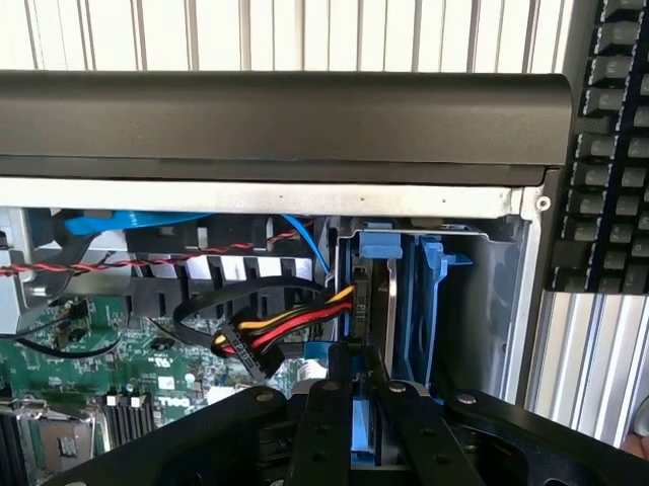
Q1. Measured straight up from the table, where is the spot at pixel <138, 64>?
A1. 0.0 centimetres

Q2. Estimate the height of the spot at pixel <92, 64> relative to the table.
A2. 0.0 centimetres

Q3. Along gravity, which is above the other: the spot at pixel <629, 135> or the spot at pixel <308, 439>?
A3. The spot at pixel <308, 439>

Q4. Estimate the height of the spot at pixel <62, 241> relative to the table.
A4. 14.6 centimetres

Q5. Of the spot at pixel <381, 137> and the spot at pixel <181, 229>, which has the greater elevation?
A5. The spot at pixel <381, 137>

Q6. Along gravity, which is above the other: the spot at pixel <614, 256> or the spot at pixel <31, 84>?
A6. The spot at pixel <31, 84>

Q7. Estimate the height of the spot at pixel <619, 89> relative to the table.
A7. 3.9 centimetres

